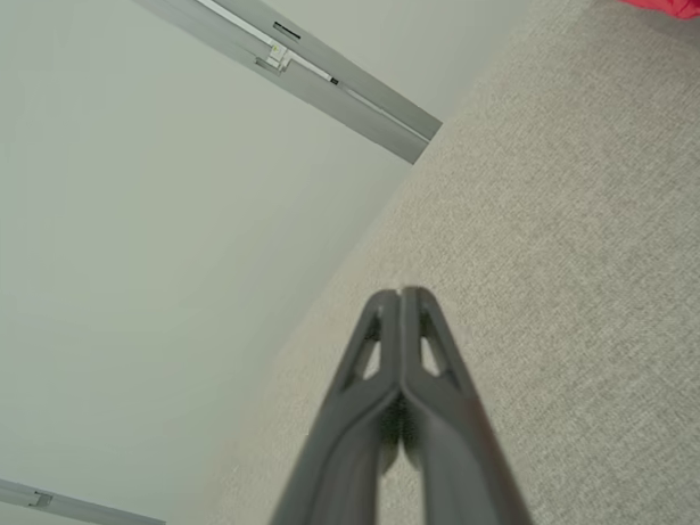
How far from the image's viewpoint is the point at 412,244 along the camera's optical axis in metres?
0.38

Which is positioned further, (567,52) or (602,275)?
(567,52)

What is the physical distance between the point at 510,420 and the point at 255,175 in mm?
560

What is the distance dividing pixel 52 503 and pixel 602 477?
3.739 feet

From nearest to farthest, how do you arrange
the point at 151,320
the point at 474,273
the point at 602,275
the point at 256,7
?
the point at 602,275 < the point at 474,273 < the point at 256,7 < the point at 151,320

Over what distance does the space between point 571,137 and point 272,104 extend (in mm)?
471

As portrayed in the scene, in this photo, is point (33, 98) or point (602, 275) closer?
point (602, 275)

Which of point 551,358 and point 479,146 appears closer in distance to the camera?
point 551,358

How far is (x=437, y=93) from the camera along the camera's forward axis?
2.297 ft

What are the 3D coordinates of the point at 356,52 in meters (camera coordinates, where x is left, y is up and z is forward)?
(-0.008, 0.246, 0.656)

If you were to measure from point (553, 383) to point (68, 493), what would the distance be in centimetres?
105.9

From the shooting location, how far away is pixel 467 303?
0.939 feet

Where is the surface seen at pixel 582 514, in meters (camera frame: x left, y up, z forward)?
(-0.079, -0.085, 0.185)

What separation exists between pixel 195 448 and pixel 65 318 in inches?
12.97

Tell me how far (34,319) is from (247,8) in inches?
20.78

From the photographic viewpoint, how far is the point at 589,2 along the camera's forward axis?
32.0cm

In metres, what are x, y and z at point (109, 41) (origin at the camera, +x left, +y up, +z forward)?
(0.262, 0.242, 0.619)

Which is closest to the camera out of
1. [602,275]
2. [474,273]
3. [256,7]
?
[602,275]

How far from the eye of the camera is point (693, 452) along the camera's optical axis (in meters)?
0.16

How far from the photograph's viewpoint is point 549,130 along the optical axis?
293 mm

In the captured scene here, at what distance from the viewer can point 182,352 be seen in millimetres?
872

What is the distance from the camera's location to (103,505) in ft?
3.44

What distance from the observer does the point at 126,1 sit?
0.60 meters
